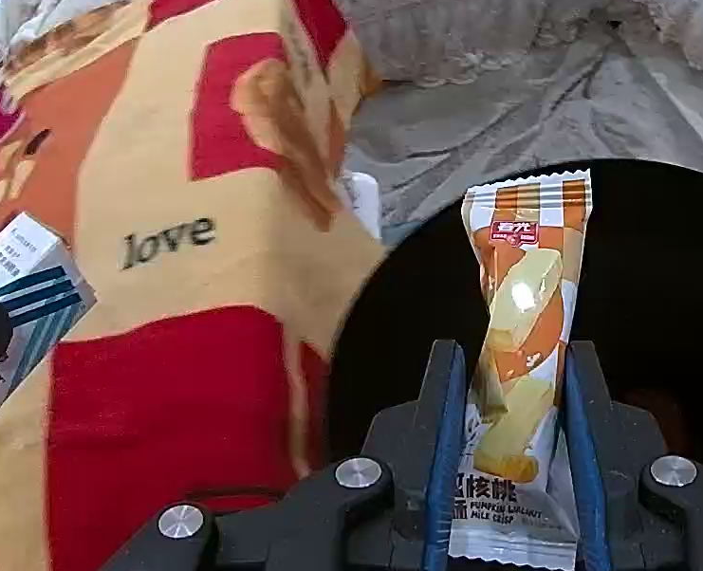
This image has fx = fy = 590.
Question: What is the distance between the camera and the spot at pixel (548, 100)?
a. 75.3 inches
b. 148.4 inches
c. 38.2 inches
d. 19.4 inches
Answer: c.

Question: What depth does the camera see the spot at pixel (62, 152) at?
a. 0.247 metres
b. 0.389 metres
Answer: b.

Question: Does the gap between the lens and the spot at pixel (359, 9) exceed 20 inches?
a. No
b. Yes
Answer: b.

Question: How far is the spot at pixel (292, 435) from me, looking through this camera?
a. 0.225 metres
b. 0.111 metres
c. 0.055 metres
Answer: a.

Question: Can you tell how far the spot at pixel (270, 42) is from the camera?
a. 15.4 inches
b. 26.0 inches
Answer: a.

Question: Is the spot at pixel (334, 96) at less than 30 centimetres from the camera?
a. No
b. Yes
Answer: a.

